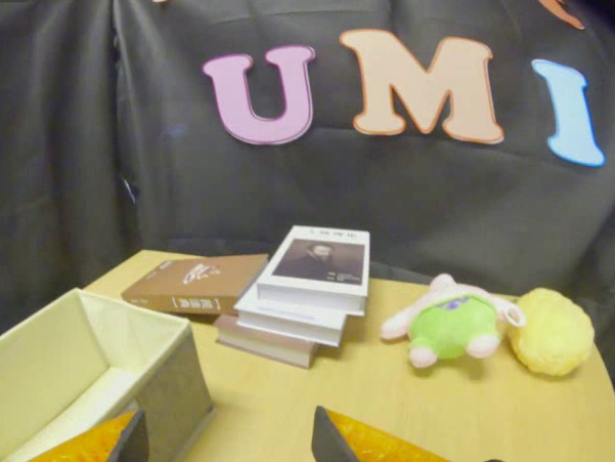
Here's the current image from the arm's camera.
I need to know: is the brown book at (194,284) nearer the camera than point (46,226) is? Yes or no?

yes

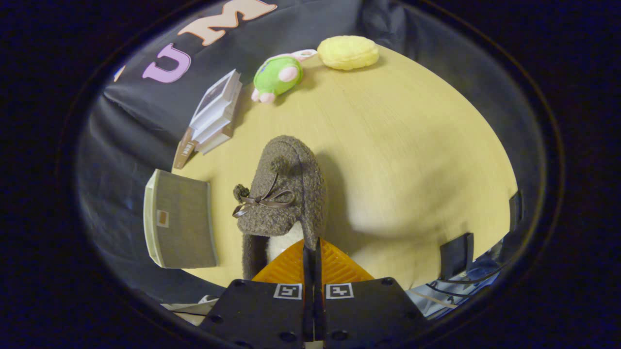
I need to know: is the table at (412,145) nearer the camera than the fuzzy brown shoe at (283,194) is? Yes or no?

no

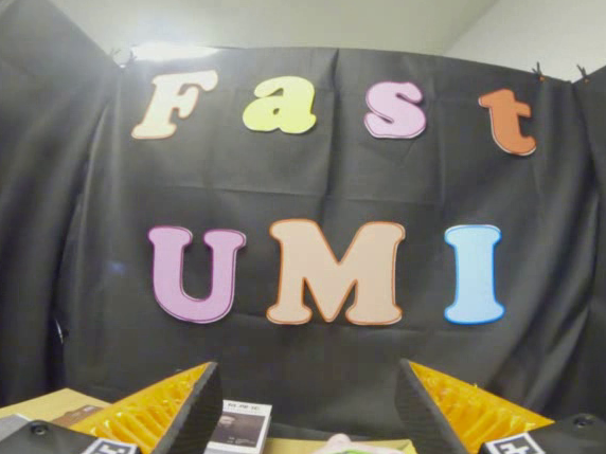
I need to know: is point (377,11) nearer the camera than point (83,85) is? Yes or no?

no

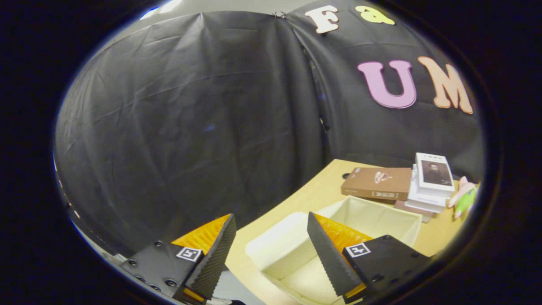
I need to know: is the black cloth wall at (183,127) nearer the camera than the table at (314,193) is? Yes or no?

yes

